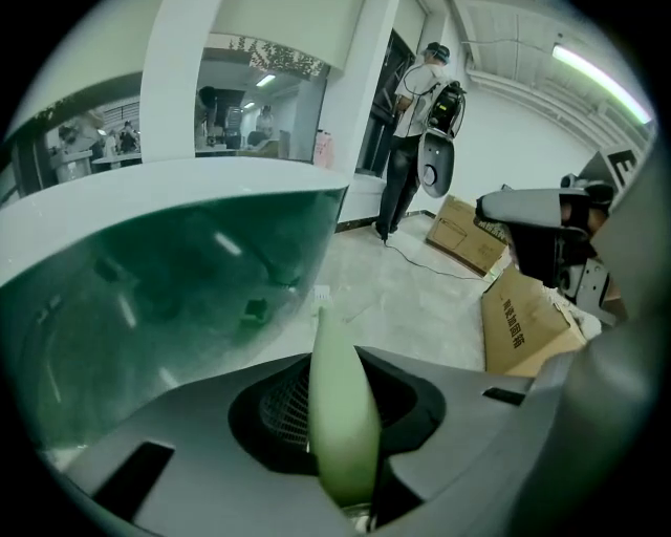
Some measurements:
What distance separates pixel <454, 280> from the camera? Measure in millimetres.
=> 1135 millimetres
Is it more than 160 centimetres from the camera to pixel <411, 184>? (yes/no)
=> No
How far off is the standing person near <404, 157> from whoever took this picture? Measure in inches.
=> 37.5 inches
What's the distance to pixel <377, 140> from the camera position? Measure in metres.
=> 1.399 metres
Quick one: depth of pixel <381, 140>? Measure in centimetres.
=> 138.1 centimetres
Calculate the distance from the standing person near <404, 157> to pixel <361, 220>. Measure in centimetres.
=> 62.6 centimetres
